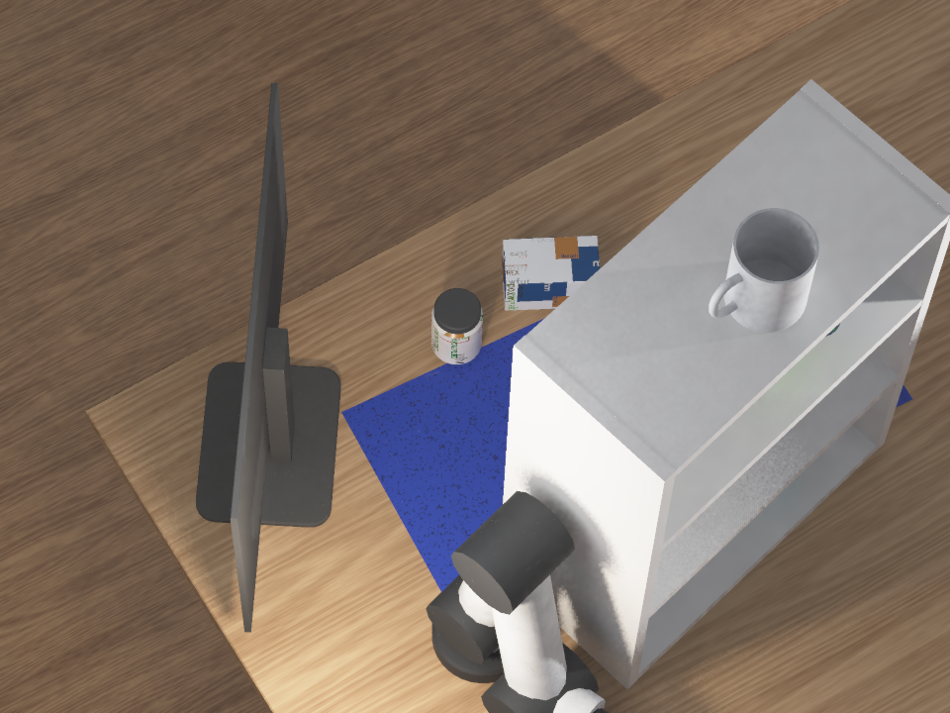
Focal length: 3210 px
Prompt: camera to the box seen at x=546, y=269 distance pls
(Unit: meters) Digits only.
Response: 4.09

Prompt: Depth of the mug seen at x=768, y=271 from the viewer? (Unit: meters) Digits only.
Response: 3.46

Prompt: Between point x=561, y=682 and the jar seen at x=456, y=326, how far is it? (Unit: meters) Digits only.
Response: 0.50

Prompt: How far does the camera sit from the jar seen at x=456, y=326? (Unit: meters) Digits only.
Response: 4.02

Prompt: Which is closer to the camera if you compare point x=633, y=541 and point x=580, y=197?
Response: point x=633, y=541

Prompt: How far is the monitor seen at x=271, y=407 from me, looking through this camera? (Unit: meters) Digits only.
Response: 3.89

